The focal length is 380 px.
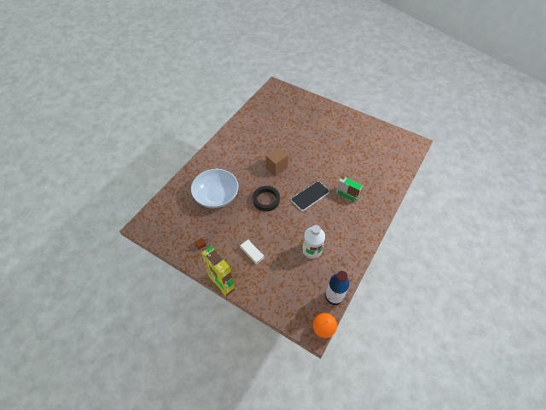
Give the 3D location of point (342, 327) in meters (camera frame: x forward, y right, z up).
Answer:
(2.039, 0.372, -0.655)

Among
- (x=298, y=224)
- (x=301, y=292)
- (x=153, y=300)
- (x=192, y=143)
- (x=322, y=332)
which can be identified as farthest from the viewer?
(x=192, y=143)

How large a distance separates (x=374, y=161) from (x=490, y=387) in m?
1.29

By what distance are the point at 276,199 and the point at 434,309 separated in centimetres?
124.8

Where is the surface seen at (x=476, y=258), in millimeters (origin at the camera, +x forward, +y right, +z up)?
(2280, 1217, -319)

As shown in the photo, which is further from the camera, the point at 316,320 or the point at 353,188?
the point at 353,188

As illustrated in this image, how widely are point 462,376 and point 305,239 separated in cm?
129.7

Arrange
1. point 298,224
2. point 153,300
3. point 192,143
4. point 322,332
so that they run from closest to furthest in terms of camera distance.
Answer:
point 322,332, point 298,224, point 153,300, point 192,143

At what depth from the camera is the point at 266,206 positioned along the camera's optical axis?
1422 mm

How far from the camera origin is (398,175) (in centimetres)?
154.3

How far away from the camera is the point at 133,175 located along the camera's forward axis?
8.581 feet

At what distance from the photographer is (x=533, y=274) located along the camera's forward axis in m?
2.22

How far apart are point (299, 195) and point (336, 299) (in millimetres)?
445

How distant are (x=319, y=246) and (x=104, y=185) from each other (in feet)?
6.07

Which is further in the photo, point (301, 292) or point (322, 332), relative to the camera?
point (301, 292)

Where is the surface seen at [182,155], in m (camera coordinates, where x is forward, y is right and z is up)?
(2.721, -0.643, 0.350)

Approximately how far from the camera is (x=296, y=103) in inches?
70.17

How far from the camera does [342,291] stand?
1142mm

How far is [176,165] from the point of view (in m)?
2.67

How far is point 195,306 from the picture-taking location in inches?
82.59

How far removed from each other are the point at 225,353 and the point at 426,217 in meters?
1.49

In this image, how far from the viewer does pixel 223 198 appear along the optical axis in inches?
57.67

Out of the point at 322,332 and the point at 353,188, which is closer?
the point at 322,332
